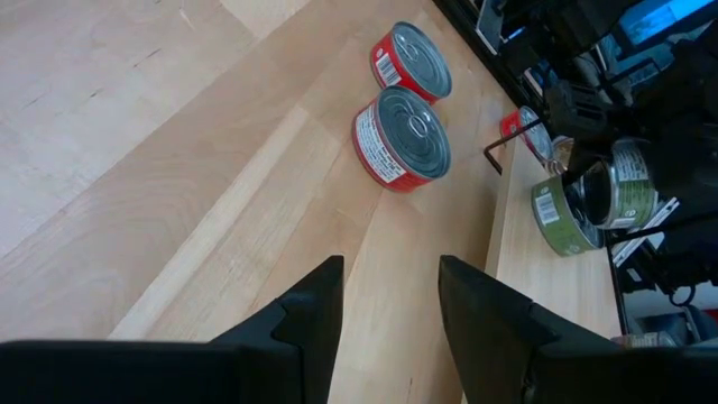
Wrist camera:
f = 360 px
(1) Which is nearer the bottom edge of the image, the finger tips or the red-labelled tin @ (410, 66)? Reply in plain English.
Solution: The finger tips are nearer the bottom of the image than the red-labelled tin @ (410, 66).
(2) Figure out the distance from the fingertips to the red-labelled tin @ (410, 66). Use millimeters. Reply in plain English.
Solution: The red-labelled tin @ (410, 66) lies roughly 276mm from the fingertips.
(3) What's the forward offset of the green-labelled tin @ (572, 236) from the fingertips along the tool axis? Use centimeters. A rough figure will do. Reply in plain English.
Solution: Measured along the approach axis, the fingertips are short of the green-labelled tin @ (572, 236) by 21cm.
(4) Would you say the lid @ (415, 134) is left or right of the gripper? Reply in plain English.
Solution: Compared with the jaws, the lid @ (415, 134) is off to the right.
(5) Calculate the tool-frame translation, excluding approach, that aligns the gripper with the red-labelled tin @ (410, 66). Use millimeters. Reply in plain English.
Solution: To line the gripper up with the red-labelled tin @ (410, 66) in its own frame, it should move 34mm right and 62mm up.
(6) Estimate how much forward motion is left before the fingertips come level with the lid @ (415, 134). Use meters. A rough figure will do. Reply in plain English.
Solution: Counting only the direction the gripper points, the lid @ (415, 134) is ahead of the jaw tips by 0.21m.
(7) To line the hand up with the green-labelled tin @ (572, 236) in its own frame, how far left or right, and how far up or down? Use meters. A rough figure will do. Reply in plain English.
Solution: Aligning the claw with the green-labelled tin @ (572, 236) in the gripper's frame takes 0.19m right and 0.09m down.
